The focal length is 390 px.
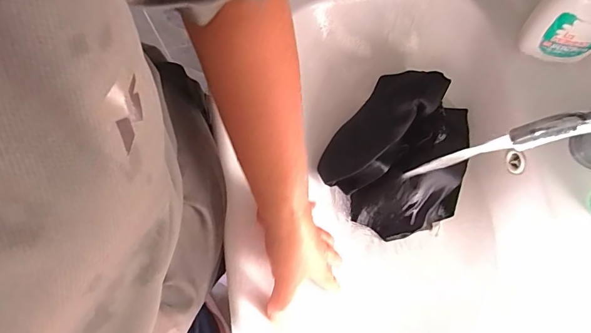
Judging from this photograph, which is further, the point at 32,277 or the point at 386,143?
the point at 386,143

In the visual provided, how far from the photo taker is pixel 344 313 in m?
0.48

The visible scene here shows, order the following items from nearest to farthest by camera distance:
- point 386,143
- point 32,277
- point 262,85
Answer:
point 32,277
point 262,85
point 386,143

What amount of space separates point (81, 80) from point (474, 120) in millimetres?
503

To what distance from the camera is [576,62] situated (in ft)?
1.49

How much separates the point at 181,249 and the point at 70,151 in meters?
0.18

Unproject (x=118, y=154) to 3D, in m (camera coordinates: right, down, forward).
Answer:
(-0.073, -0.005, 0.160)

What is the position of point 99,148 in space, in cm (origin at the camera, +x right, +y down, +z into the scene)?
(-7.6, -0.7, 15.1)

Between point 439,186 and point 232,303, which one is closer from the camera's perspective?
point 232,303

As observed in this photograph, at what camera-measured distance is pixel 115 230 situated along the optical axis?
0.554 ft

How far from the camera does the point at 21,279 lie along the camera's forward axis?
0.472 feet

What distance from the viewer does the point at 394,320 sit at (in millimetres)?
479

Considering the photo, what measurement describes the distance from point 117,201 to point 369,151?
0.34 metres

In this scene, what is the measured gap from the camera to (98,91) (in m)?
0.15

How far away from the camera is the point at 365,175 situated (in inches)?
18.57

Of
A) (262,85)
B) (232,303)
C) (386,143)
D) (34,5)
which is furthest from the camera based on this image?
(386,143)

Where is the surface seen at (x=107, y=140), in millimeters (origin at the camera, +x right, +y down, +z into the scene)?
(-74, -10, 154)

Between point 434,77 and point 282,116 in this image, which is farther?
point 434,77

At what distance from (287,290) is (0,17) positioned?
28.1 cm

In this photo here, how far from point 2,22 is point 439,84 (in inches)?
17.25

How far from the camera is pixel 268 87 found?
0.30 meters

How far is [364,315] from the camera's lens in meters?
0.48

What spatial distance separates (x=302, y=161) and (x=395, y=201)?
213 millimetres
